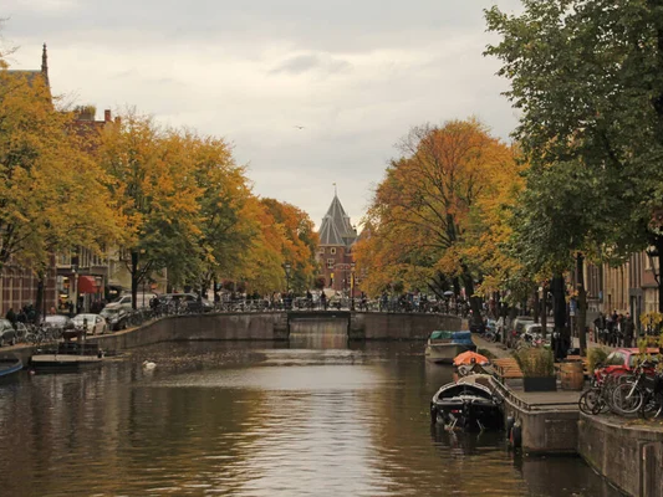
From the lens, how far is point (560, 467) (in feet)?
104

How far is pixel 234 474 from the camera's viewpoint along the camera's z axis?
107 ft

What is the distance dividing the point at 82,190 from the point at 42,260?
4522 mm

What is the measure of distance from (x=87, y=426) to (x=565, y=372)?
15290 millimetres

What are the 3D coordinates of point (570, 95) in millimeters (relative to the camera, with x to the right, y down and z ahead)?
(6487, -4173, 36151)

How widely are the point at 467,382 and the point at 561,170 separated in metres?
9.98

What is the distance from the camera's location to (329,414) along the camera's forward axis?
47035mm

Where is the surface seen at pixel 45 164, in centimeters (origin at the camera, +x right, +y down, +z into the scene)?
(-1350, -396, 6309)

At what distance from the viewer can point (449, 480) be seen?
103ft

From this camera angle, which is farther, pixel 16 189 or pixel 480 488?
pixel 16 189

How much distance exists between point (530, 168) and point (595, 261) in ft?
21.6

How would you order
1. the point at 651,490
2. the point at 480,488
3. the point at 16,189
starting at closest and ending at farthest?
the point at 651,490
the point at 480,488
the point at 16,189

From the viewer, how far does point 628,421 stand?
28.9 metres

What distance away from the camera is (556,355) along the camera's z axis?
49.7 metres

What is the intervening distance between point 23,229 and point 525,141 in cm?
3149

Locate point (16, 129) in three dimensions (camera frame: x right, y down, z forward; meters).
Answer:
(-14.67, -5.54, 62.32)

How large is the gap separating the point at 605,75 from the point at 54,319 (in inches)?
1895

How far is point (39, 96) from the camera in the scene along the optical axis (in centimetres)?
6478

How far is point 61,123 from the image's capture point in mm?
65959

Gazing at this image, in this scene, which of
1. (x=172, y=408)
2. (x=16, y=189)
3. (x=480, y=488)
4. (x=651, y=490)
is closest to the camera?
(x=651, y=490)

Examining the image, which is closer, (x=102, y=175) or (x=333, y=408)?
(x=333, y=408)

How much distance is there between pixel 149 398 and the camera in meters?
52.9

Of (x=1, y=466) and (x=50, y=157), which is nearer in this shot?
(x=1, y=466)
